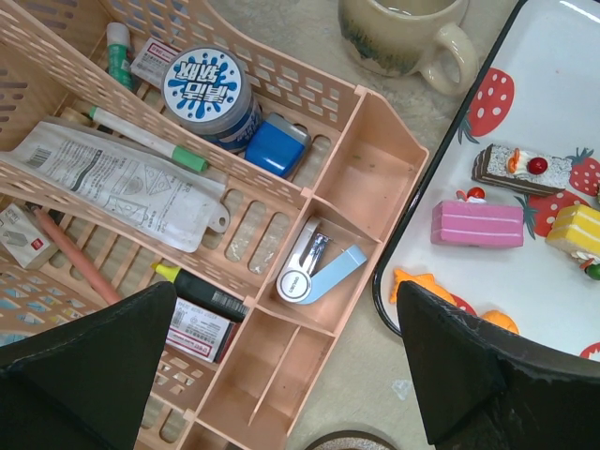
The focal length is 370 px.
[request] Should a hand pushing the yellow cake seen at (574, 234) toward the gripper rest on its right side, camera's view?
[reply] Yes
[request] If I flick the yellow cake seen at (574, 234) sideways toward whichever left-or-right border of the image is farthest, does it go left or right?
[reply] Left
